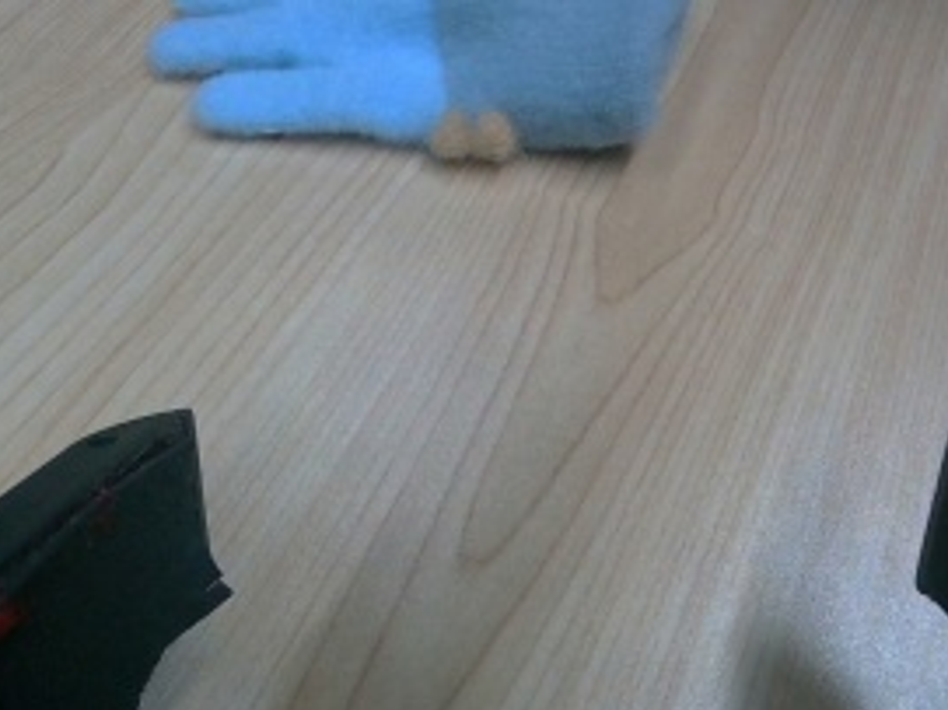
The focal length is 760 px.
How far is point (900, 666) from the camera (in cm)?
10.8
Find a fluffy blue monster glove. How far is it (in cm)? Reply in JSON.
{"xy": [480, 78], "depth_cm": 16.4}
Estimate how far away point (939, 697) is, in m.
0.106
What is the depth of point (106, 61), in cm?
19.4
